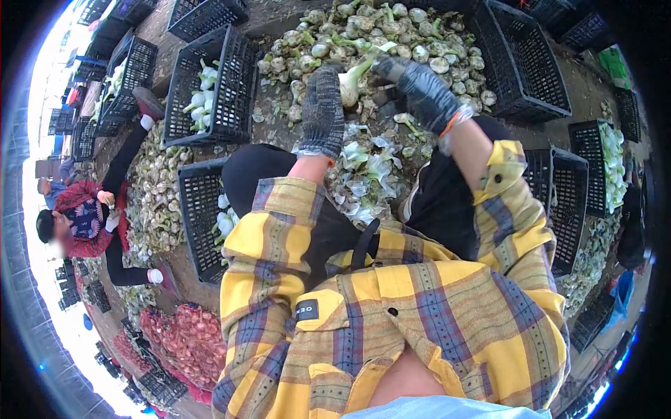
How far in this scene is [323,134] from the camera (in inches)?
10.15

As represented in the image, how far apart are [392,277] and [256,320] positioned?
179 mm

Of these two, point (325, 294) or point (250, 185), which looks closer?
point (325, 294)

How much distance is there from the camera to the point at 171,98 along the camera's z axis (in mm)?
581

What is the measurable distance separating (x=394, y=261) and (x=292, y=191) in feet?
0.691

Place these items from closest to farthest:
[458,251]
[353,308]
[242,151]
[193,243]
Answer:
[353,308] → [242,151] → [458,251] → [193,243]

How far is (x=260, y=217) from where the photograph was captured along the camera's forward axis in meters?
0.261

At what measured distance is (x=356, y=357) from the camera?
0.595ft

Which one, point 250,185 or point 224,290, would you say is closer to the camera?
point 224,290

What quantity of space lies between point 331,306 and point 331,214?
20.3cm

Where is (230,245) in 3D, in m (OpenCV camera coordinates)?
(-0.129, 0.049, 0.252)

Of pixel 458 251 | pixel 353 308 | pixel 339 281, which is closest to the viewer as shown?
pixel 353 308

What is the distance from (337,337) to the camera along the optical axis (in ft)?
0.656

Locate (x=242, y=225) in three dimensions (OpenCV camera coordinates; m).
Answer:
(-0.116, 0.024, 0.264)

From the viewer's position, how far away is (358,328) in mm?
215

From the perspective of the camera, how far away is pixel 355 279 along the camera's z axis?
27.6 centimetres

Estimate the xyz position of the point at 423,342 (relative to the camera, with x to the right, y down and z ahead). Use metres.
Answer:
(0.083, 0.122, 0.152)

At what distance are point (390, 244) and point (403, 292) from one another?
133mm

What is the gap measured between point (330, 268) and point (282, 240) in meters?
0.123

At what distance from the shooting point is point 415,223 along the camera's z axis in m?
0.402

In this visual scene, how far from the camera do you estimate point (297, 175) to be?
0.926 ft

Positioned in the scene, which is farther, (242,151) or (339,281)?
(242,151)

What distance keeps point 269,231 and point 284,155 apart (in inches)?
5.30
